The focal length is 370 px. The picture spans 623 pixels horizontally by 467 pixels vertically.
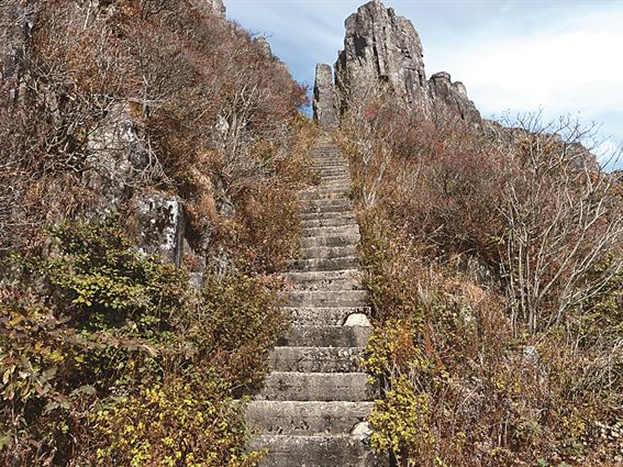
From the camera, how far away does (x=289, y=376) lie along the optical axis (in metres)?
4.36

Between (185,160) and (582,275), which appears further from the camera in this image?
(185,160)

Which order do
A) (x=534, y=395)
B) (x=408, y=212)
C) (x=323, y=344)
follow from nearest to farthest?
(x=534, y=395) → (x=323, y=344) → (x=408, y=212)

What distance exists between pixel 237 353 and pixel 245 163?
16.4ft

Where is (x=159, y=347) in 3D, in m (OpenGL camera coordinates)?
(-1.56, -1.18, -3.84)

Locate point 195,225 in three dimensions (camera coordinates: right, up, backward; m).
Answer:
(-1.96, 0.13, -6.27)

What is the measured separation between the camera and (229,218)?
7093 millimetres

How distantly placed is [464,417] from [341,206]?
5566 mm

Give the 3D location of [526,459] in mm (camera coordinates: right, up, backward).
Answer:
(1881, -1975, -3134)

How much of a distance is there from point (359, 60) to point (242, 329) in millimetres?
23083

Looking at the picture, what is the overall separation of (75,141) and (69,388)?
352cm

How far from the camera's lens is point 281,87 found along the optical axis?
51.1 feet

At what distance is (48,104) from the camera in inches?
213

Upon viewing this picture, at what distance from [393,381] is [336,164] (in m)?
9.16

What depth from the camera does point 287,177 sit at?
9672 millimetres

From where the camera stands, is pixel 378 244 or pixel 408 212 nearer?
pixel 378 244

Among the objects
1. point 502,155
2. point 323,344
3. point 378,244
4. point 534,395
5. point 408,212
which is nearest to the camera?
point 534,395

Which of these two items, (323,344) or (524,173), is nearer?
(323,344)

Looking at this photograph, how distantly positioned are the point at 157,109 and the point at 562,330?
7.28 m

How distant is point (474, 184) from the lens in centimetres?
802

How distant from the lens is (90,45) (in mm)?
6510

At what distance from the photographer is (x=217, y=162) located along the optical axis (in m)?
7.56

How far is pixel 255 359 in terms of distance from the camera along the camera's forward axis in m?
4.29
